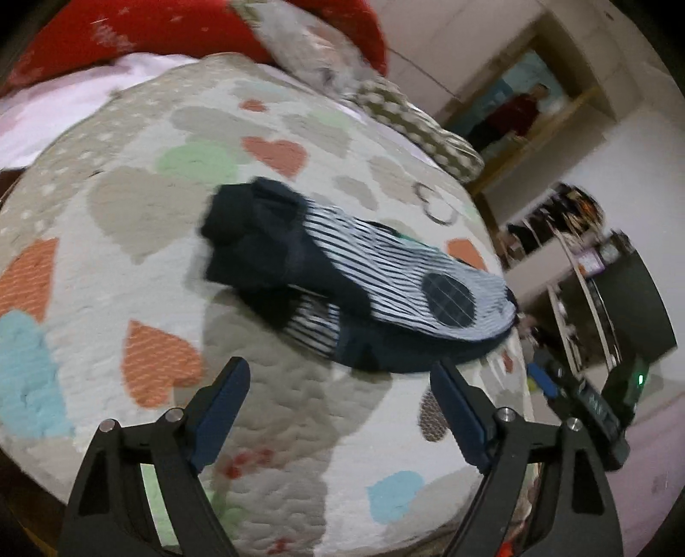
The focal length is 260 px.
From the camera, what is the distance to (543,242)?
1624mm

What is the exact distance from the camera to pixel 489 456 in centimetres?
5.2

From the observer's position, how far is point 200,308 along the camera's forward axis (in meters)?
0.168

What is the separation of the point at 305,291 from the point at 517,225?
7.853ft

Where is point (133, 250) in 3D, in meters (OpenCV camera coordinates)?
(-0.158, -0.029, 0.155)

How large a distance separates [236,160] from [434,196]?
383 mm

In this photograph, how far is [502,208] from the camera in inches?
96.67

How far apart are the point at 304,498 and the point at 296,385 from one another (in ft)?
0.284

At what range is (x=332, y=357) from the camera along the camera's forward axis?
0.676 ft

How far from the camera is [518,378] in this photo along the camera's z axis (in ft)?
1.202

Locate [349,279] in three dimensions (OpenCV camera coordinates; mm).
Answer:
(8, -7, 207)

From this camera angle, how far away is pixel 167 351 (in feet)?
0.464

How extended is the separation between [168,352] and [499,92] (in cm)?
303.5

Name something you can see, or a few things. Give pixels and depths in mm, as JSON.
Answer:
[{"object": "heart-patterned quilt", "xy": [141, 240], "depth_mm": 162}]

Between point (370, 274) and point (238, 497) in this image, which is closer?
point (238, 497)

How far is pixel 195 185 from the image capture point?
21.3 cm

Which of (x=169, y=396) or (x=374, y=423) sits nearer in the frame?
(x=169, y=396)

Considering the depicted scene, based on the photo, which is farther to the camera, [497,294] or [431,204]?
[431,204]
